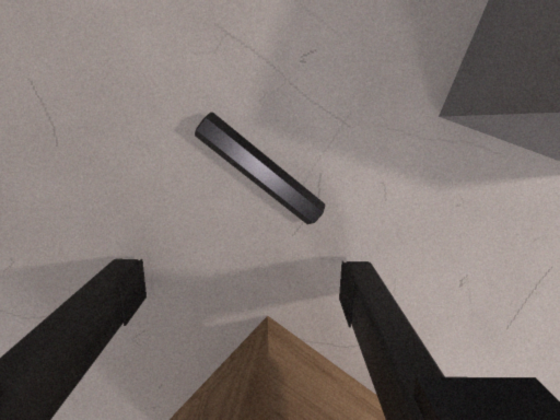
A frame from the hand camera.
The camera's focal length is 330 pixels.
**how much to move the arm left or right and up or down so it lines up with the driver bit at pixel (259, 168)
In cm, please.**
0.6 cm right, 3.5 cm up

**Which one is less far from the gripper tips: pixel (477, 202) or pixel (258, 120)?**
pixel (258, 120)

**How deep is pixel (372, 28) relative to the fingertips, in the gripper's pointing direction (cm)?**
~0.7 cm

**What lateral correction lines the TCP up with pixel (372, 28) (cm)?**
3.7 cm right

